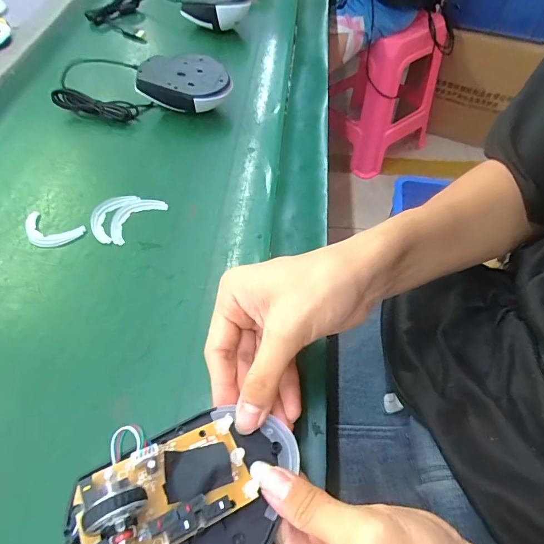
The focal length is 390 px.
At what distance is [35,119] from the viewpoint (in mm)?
531

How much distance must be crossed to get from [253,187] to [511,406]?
0.963 feet

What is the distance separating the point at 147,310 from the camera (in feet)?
1.04

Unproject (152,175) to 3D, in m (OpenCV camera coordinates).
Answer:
(-0.132, -0.106, 0.425)

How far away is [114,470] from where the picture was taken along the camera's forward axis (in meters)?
0.19

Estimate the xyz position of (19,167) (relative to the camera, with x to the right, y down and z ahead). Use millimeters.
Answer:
(-278, -116, 425)

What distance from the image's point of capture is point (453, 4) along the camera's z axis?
1251mm

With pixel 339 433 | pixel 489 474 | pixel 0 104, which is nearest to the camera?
pixel 489 474

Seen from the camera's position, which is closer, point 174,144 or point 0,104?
point 174,144

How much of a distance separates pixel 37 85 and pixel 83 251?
14.61 inches

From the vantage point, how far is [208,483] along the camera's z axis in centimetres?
19.3

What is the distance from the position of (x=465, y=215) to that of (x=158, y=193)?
0.29 m

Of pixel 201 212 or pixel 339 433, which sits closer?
pixel 339 433

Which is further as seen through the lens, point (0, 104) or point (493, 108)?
point (493, 108)

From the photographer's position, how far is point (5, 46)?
0.57 meters

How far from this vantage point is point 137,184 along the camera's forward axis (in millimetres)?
408

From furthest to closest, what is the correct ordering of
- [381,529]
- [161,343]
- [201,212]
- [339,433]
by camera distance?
1. [201,212]
2. [339,433]
3. [161,343]
4. [381,529]

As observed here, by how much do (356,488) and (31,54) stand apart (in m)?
0.70

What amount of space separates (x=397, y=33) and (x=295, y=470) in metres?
1.31

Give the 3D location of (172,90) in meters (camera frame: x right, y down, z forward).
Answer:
(-0.115, -0.209, 0.444)

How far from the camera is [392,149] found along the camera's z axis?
1538 millimetres

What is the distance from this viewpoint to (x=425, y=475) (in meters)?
0.27

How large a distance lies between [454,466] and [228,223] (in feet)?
0.89
